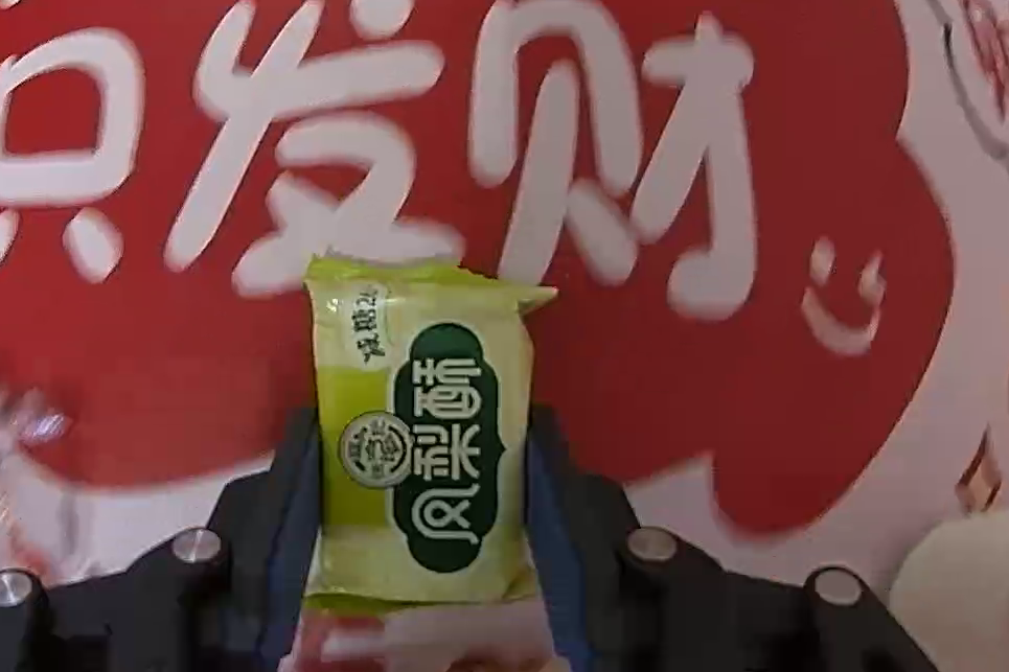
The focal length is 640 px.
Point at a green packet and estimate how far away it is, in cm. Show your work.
Location: (420, 351)
Opposite edges: (322, 431), (523, 444)
Span in pixels = √((523 − 322)² + (444 − 431)²) = 201 px
Physical span ≈ 3.3 cm
Depth = focal length × physical span / span in pixels = 640 × 3.3 / 201 = 10.5 cm
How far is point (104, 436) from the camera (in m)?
0.12
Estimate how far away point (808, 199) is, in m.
0.12
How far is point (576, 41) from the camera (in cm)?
13.3
